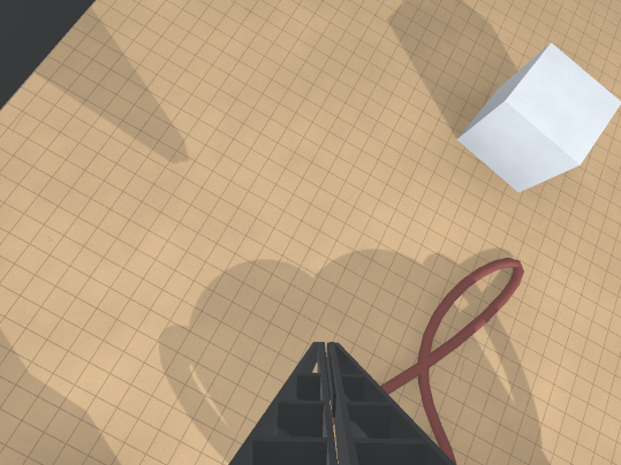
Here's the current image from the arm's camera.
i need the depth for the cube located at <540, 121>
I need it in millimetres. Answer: approximately 221mm
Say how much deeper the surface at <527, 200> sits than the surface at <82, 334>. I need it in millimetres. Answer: approximately 58mm
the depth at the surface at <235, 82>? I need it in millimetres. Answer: approximately 248mm
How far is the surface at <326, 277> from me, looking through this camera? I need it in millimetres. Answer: approximately 236mm
